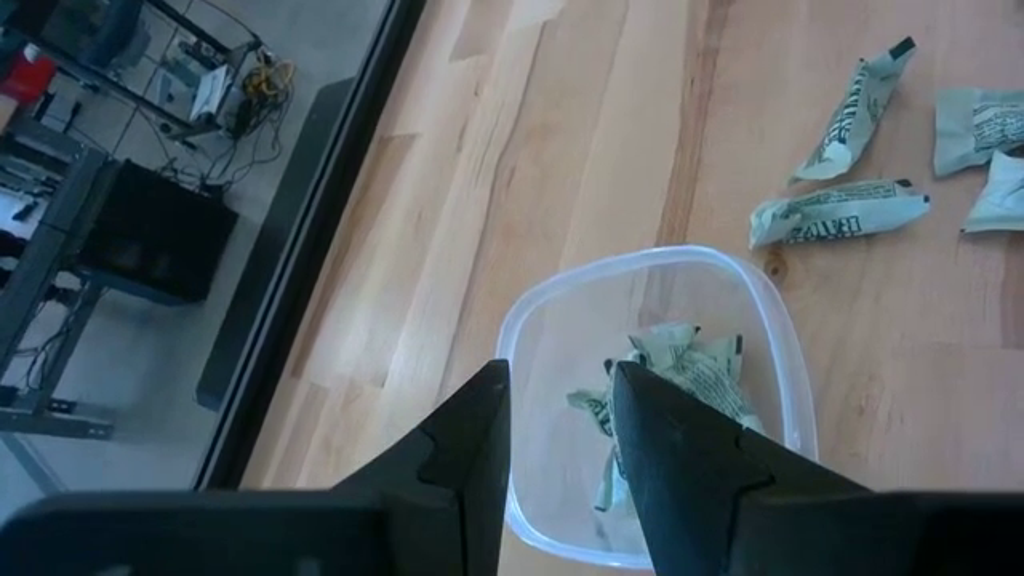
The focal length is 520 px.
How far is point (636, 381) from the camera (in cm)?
9.4
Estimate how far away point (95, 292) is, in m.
2.452
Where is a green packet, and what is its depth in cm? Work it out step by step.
Pixel: (858, 208)
Edge pixels: (834, 186), (841, 237)
Size in the image = sqrt((841 - 834)**2 + (237 - 186)**2) = 51 px
Real size ~ 1.7 cm
Distance from the camera = focal length * real size / size in the image = 520 * 1.7 / 51 = 17.3 cm
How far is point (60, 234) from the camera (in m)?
2.079
